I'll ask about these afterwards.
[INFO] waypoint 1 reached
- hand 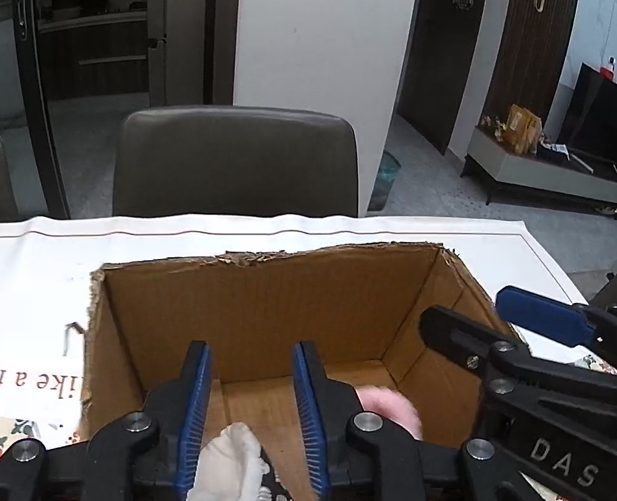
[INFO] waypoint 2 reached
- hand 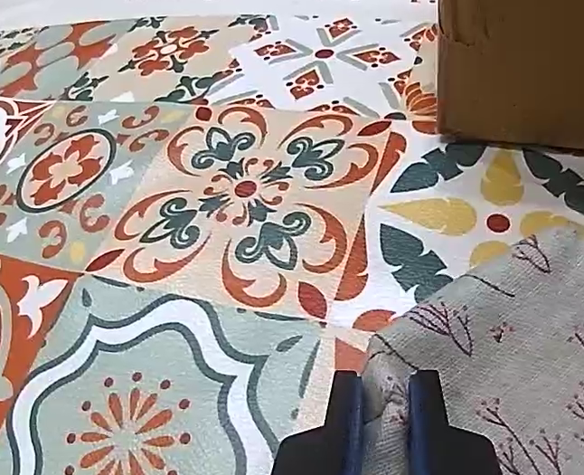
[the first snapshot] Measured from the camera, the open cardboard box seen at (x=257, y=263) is 0.7 feet away.
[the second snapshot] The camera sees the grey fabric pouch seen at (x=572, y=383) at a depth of 0.4 feet.
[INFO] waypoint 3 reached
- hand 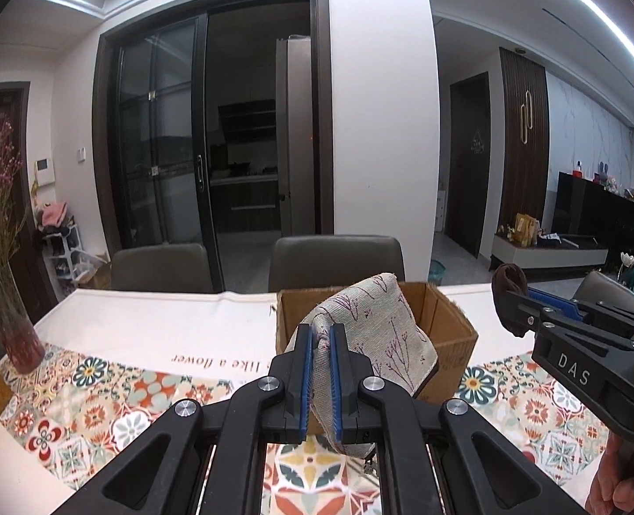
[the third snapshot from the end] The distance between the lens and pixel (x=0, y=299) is 1.0 feet.
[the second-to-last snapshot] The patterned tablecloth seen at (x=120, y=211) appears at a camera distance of 0.7 feet.
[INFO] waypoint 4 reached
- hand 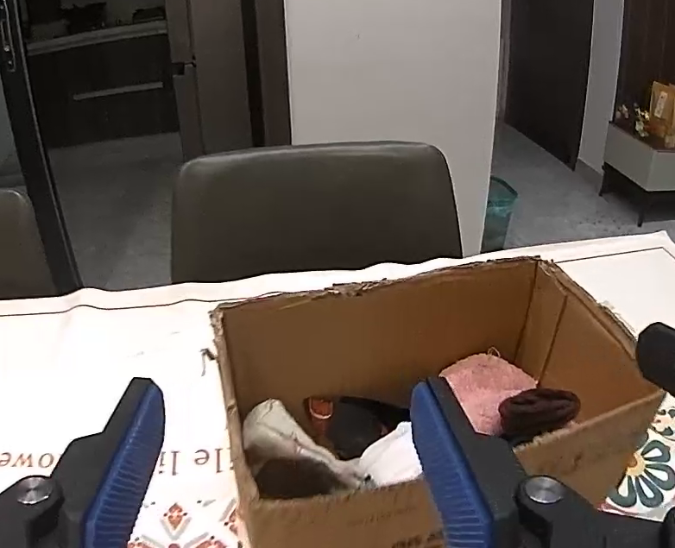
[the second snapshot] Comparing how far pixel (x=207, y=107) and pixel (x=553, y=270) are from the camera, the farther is pixel (x=207, y=107).
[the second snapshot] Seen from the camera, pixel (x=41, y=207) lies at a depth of 0.7 feet.
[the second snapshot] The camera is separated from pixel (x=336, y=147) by 0.7 feet.
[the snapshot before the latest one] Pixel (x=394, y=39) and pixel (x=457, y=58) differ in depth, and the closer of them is pixel (x=394, y=39).
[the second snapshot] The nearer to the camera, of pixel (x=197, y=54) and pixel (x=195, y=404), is pixel (x=195, y=404).
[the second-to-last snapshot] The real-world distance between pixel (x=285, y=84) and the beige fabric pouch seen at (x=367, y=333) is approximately 5.5 feet.
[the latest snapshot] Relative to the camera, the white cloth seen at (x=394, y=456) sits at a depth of 1.0 feet.
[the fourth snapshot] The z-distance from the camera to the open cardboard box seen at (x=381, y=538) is 0.8 feet.
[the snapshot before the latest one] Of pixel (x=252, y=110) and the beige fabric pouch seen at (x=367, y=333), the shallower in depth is the beige fabric pouch seen at (x=367, y=333).
